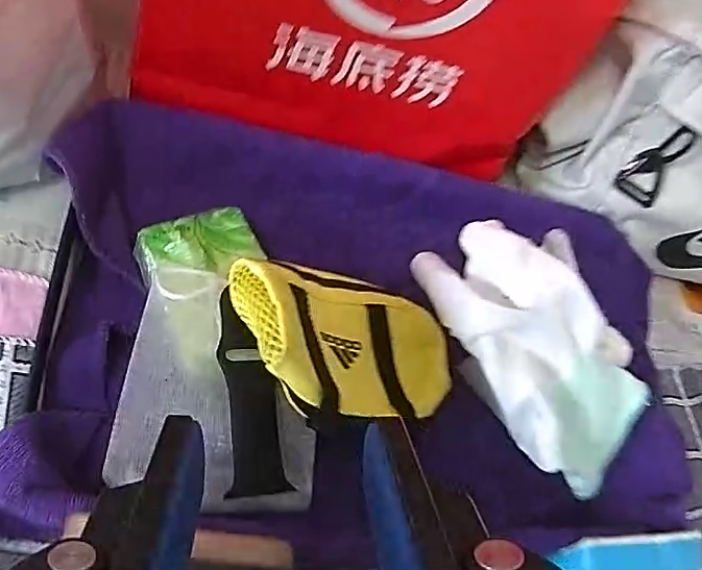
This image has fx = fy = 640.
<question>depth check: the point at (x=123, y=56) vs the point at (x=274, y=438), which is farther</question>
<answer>The point at (x=123, y=56)</answer>
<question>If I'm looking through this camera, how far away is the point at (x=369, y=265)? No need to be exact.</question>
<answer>35 centimetres</answer>
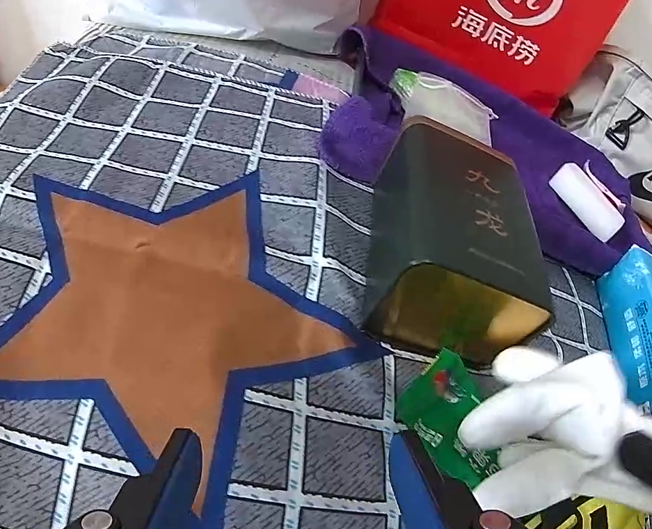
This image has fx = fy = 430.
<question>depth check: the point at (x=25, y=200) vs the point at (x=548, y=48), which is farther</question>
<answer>The point at (x=548, y=48)</answer>
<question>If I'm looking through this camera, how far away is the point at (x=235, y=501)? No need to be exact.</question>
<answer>14 centimetres</answer>
